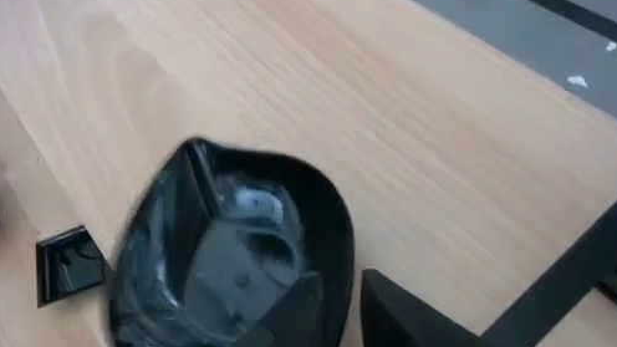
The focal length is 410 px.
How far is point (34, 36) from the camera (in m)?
0.271
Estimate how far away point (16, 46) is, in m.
0.271
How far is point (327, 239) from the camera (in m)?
0.132
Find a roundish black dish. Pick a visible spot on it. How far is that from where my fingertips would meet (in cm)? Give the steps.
Where the fingertips would meet: pixel (336, 287), depth ~ 10.9 cm
Roundish black dish: pixel (239, 225), depth ~ 13.9 cm
Ahead = object depth - fingertip depth = 13.9 - 10.9 = 3.0 cm
Right of the fingertips ~ -3.0 cm
Down from the fingertips ~ -1.6 cm
Distance = sqrt(ahead**2 + right**2 + down**2) = sqrt(3.0**2 + (-3.0)**2 + (-1.6)**2) = 4.5 cm
